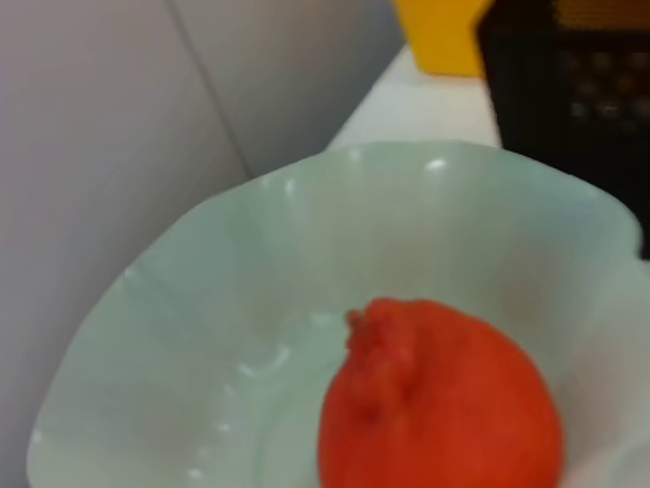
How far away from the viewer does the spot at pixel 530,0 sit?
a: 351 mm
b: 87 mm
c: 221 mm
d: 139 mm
a

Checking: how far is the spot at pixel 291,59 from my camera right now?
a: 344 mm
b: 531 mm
b

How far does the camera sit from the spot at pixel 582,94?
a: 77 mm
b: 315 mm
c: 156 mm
b

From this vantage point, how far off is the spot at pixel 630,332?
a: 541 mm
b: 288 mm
b

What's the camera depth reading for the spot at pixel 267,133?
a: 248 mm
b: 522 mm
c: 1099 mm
b

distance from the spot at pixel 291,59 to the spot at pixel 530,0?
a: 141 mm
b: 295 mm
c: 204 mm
c

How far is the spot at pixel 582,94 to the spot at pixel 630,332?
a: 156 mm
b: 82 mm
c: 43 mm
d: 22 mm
b

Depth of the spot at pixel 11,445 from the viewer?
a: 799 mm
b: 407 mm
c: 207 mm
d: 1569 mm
b

